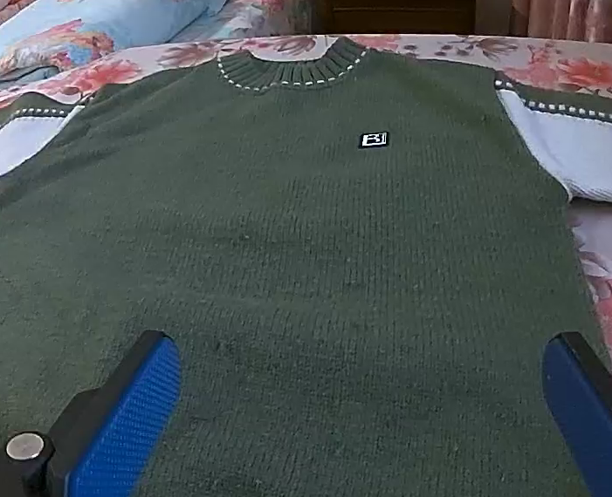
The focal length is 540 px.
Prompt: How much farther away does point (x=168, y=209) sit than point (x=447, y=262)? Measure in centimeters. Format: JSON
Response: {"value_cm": 6.4}

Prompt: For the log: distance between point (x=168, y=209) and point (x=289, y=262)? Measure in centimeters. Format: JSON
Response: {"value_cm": 9.9}

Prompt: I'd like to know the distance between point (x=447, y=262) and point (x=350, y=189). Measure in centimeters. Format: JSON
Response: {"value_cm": 8.7}

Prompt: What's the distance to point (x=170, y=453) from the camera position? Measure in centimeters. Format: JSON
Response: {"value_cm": 22.2}

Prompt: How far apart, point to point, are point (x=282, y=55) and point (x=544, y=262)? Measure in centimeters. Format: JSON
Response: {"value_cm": 37.5}

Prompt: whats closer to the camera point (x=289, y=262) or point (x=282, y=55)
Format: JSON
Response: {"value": "point (x=289, y=262)"}

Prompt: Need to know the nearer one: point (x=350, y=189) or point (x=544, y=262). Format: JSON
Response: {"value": "point (x=544, y=262)"}

